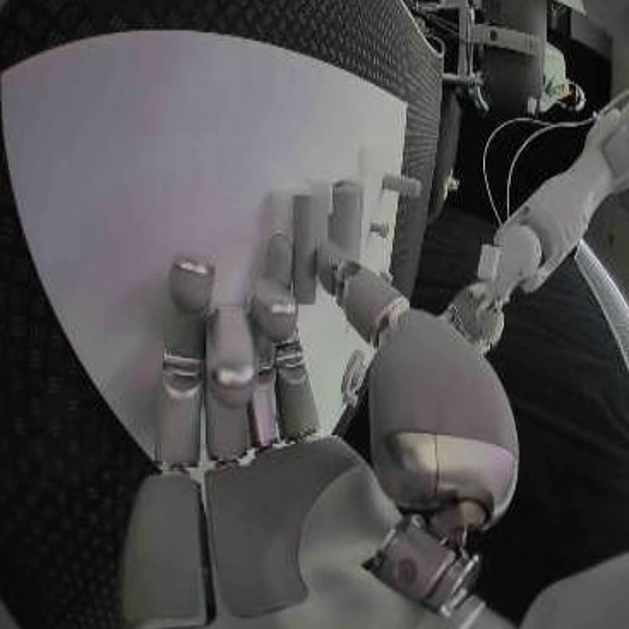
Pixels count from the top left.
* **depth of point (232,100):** 8.3 cm.
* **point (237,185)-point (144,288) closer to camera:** Point (144,288).
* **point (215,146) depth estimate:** 8.5 cm.
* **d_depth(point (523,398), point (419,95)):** 48.9 cm.
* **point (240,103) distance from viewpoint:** 8.7 cm.
